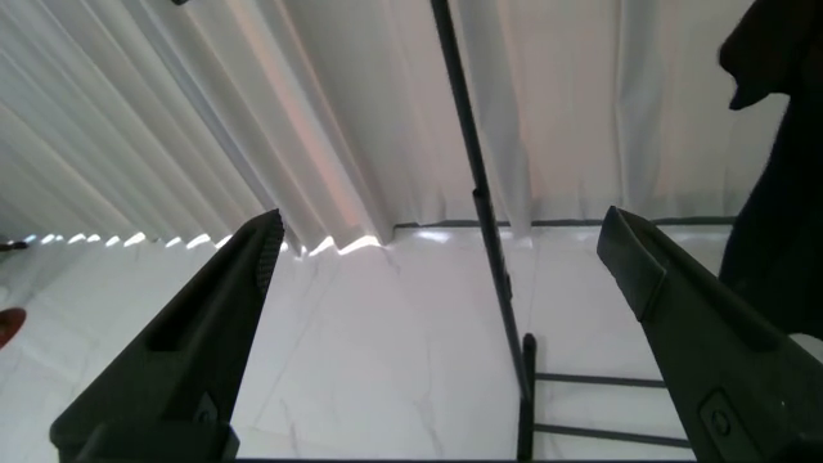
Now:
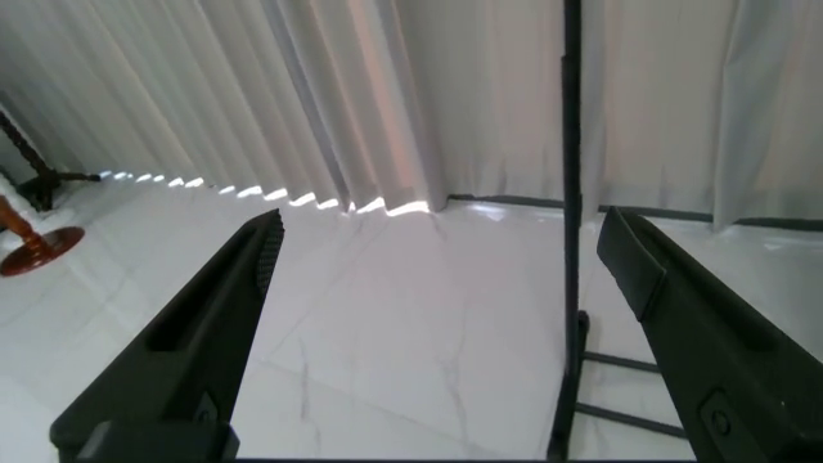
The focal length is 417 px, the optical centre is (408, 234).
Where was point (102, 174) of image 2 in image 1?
[27, 239]
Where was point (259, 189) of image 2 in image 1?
[206, 237]
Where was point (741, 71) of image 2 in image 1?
[631, 105]
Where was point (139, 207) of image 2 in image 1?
[80, 274]
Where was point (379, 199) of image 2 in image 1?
[329, 239]
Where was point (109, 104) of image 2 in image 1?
[20, 173]
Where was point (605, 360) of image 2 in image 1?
[553, 379]
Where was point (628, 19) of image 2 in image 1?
[531, 65]
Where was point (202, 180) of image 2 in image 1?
[143, 235]
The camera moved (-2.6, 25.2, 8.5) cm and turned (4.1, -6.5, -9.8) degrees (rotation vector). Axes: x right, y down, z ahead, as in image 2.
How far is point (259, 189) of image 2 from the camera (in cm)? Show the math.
Match in image 1: (206, 237)
Lens distortion: small
With the camera's turn undone = (206, 237) rotated by (-4.1, 6.5, 9.8) degrees = (261, 237)
Parallax in y = 237 - 189 = 48 px
Pixels from centre = 237 - 234 = 3 px
Depth = (focal length * move down - pixels from centre * move ahead) / parallax = (417 * 25.2 - 3 * 8.5) / 48 = (10508.4 - 25.5) / 48 = 10482.9 / 48 = 218.4 cm
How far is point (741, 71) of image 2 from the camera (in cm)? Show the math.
Match in image 1: (631, 105)
Lens distortion: small
With the camera's turn undone = (631, 105) rotated by (-4.1, 6.5, 9.8) degrees = (709, 175)
Parallax in y = 175 - 71 = 104 px
Pixels from centre = 175 - 234 = -59 px
Depth = (focal length * move down - pixels from centre * move ahead) / parallax = (417 * 25.2 - (-59) * 8.5) / 104 = (10508.4 - (-501.5)) / 104 = 11009.9 / 104 = 105.9 cm
